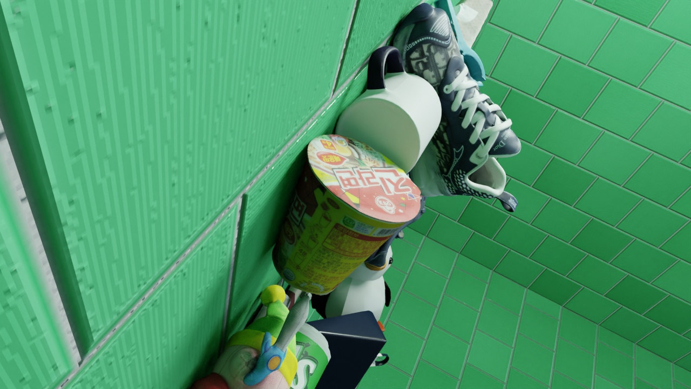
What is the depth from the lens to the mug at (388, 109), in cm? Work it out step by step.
Edges: (395, 47), (345, 136)
Physical span across the line of sight ≈ 9.6 cm
Span in the image = √((395 − 345)² + (136 − 47)²) = 102 px
Focal length ≈ 500 px
Depth = focal length × physical span ÷ span in the image = 500 × 9.6 ÷ 102 = 47.1 cm
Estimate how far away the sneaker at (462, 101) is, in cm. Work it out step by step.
Edges: (443, 9), (472, 196)
Physical span across the line of sight ≈ 21.2 cm
Span in the image = √((472 − 443)² + (196 − 9)²) = 189 px
Depth = focal length × physical span ÷ span in the image = 500 × 21.2 ÷ 189 = 56.1 cm
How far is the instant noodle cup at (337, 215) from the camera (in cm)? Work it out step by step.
Edges: (365, 144), (315, 294)
Physical span across the line of sight ≈ 13.3 cm
Span in the image = √((365 − 315)² + (294 − 144)²) = 158 px
Depth = focal length × physical span ÷ span in the image = 500 × 13.3 ÷ 158 = 42.1 cm
